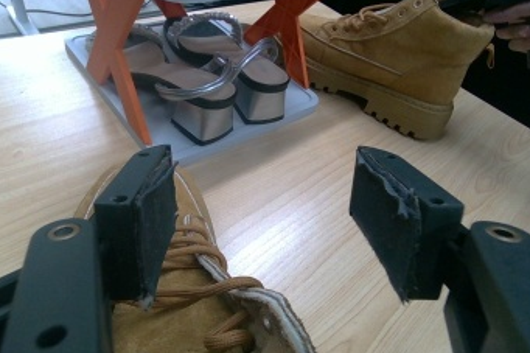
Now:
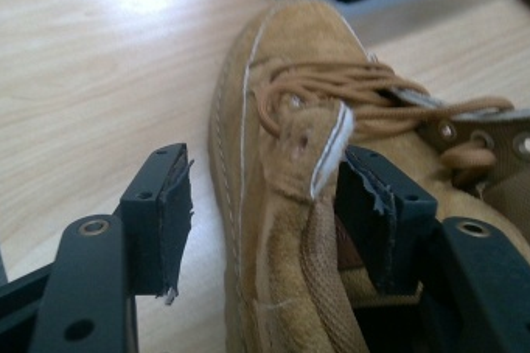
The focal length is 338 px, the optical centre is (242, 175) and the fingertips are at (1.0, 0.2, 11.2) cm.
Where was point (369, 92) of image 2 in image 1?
[181, 257]
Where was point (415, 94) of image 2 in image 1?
[208, 259]
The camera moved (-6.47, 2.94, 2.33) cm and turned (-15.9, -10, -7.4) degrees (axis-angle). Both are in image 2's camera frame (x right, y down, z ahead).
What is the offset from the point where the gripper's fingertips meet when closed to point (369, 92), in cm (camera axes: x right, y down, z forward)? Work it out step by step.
In image 1: (181, 257)
Lens distortion: small
Without the rotation = (181, 257) rotated by (15.9, 10, 7.4) degrees = (238, 157)
Disparity in x = 238 − 369 = -131 px
Pixels from centre = 238 − 242 = -4 px
Depth = (focal length × move right − pixels from centre × move ahead) ÷ disparity = (338 × (-6.47) − (-4) × 2.33) ÷ (-131) = (-2186.86 − (-9.32)) ÷ (-131) = -2177.54 ÷ (-131) = 16.6 cm
Right of the camera = (x − centre x) × depth ÷ focal length = (369 − 242) × 16.6 ÷ 338 = 6.2 cm
Down from the camera = (y − centre y) × depth ÷ focal length = (92 − 175) × 16.6 ÷ 338 = -4.1 cm
Offset = (right, down, depth) − fingertips = (6.2, -4.1, 16.6) − (1.0, 0.2, 11.2) = (5.2, -4.3, 5.4) cm
Between the fingers? no
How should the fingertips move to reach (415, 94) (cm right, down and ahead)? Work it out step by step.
In image 1: (208, 259)
Lens distortion: small
Without the rotation = (208, 259) rotated by (15.9, 10, 7.4) degrees = (263, 162)
Disparity in x = 263 − 415 = -152 px
Pixels from centre = 263 − 242 = 21 px
Depth = (focal length × move right − pixels from centre × move ahead) ÷ disparity = (338 × (-6.47) − 21 × 2.33) ÷ (-152) = (-2186.86 − 48.93) ÷ (-152) = -2235.79 ÷ (-152) = 14.7 cm
Right of the camera = (x − centre x) × depth ÷ focal length = (415 − 242) × 14.7 ÷ 338 = 7.5 cm
Down from the camera = (y − centre y) × depth ÷ focal length = (94 − 175) × 14.7 ÷ 338 = -3.5 cm
Offset = (right, down, depth) − fingertips = (7.5, -3.5, 14.7) − (1.0, 0.2, 11.2) = (6.5, -3.7, 3.5) cm
Between the fingers? no
